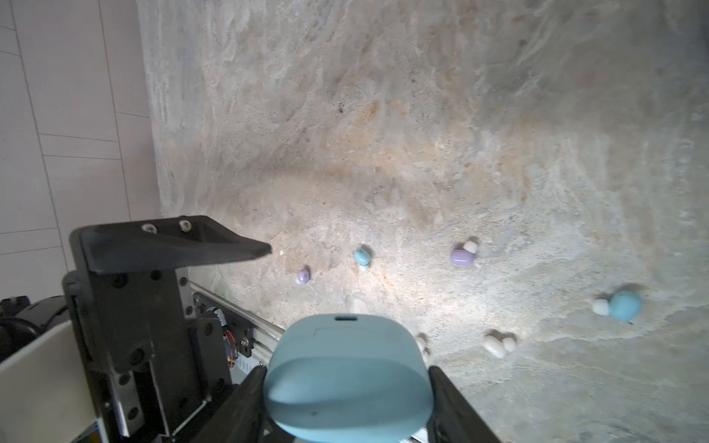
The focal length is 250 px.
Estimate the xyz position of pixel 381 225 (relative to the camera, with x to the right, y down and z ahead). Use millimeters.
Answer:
(48, -15, 298)

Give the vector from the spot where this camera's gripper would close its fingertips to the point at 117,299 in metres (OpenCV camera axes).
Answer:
(-0.112, -0.023, 0.031)

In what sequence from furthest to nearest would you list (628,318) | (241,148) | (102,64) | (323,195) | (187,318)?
(102,64), (241,148), (323,195), (628,318), (187,318)

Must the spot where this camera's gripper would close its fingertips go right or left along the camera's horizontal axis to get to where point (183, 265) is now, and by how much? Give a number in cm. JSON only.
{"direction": "left", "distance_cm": 7.5}

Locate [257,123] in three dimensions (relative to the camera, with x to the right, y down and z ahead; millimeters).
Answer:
(-131, -168, 383)

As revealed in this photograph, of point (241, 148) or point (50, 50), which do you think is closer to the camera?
point (241, 148)

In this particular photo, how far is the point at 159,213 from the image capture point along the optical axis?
0.672m

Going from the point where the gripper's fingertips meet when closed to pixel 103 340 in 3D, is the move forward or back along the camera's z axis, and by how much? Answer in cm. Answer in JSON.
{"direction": "forward", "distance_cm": 2.6}

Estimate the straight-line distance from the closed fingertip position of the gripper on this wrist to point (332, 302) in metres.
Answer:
0.268

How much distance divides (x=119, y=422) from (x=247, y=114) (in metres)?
0.377

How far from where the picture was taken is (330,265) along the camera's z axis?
1.151ft

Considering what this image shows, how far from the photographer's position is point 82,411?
124 mm

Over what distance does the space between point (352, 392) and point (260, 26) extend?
436 mm

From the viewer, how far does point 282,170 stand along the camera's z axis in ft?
1.216

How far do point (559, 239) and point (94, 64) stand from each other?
851 millimetres

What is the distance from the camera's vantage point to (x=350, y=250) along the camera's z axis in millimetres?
329

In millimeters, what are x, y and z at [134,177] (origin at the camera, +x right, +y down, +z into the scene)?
(-513, -144, 614)

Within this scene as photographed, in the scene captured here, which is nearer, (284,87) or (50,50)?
(284,87)

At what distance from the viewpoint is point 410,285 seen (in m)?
0.290

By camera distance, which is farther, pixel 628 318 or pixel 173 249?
pixel 628 318

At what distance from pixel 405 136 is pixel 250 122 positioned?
25.6 cm

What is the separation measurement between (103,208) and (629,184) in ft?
2.834

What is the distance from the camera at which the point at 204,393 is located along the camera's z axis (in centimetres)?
17.1

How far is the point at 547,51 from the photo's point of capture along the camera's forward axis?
0.638 feet

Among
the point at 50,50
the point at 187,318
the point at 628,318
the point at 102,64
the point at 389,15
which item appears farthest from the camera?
the point at 102,64

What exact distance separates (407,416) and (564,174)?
226 millimetres

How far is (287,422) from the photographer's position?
8.1 cm
